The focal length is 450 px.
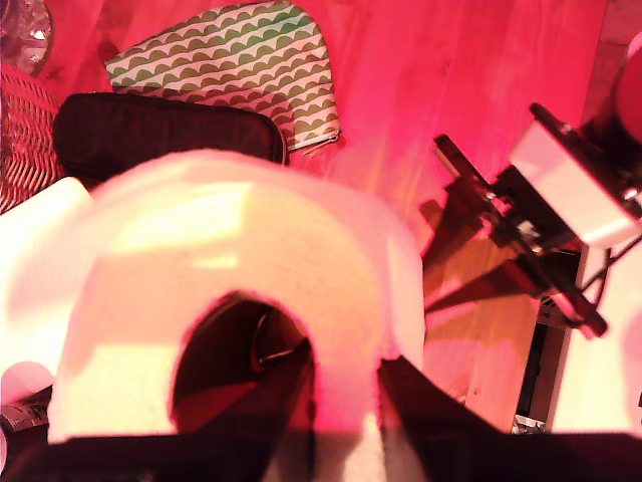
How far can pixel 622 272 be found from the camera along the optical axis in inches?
15.56

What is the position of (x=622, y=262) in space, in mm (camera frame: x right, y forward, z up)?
(256, 396, -14)

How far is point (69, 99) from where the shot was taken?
1.481 ft

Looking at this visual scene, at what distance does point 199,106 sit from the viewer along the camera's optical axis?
17.12 inches

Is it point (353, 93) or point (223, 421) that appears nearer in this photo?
point (223, 421)

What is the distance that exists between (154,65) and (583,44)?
0.42m

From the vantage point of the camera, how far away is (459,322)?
1.360 ft

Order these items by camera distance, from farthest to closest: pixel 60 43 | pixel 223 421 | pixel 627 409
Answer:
pixel 60 43 → pixel 627 409 → pixel 223 421

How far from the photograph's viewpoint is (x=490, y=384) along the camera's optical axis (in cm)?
40.1

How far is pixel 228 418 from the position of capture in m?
0.09

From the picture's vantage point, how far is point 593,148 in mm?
225

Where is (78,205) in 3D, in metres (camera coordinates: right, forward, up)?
(-0.217, 0.398, 0.036)

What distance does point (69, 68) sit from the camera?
21.23 inches

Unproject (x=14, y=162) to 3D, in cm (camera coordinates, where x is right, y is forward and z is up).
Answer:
(-28.6, 41.5, 7.7)

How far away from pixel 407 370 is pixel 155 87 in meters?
0.45

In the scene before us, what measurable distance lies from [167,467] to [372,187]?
41.1cm

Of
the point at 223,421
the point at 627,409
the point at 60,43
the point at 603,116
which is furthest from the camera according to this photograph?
the point at 60,43

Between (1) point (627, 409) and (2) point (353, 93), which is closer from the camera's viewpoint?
(1) point (627, 409)

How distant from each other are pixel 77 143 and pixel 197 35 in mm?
160

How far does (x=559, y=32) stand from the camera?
0.44 meters

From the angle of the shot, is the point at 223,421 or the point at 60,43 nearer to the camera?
the point at 223,421

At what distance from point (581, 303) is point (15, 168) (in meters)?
0.48

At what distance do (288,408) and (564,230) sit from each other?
23.5 cm
